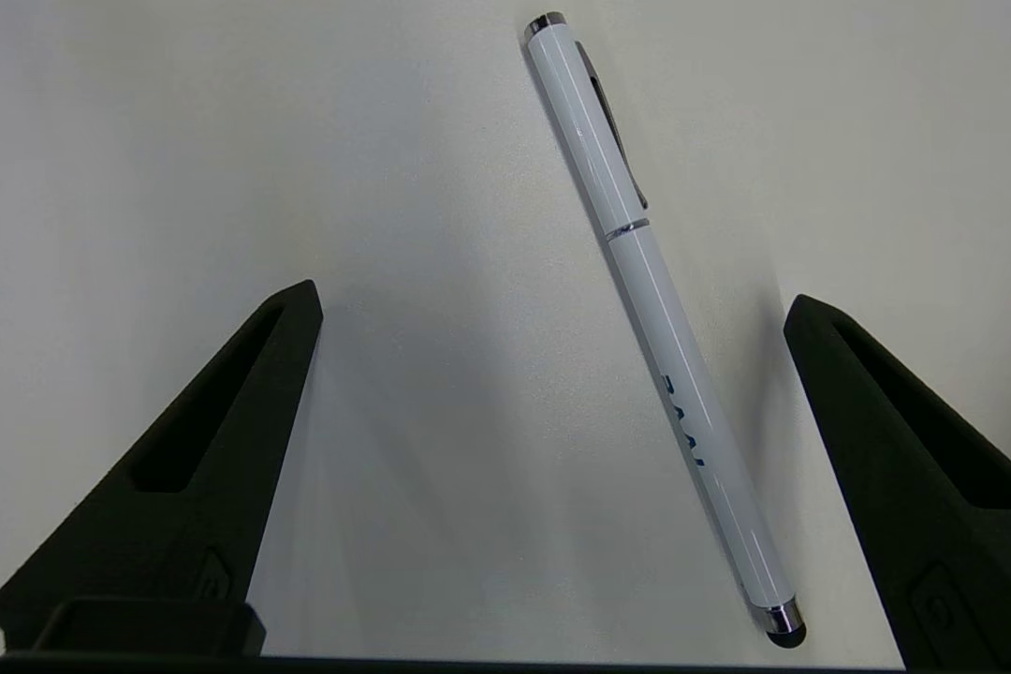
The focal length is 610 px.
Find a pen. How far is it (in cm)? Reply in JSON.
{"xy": [575, 96], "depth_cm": 12.8}
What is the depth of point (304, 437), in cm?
12.8
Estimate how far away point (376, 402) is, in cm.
12.9
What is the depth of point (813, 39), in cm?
13.5
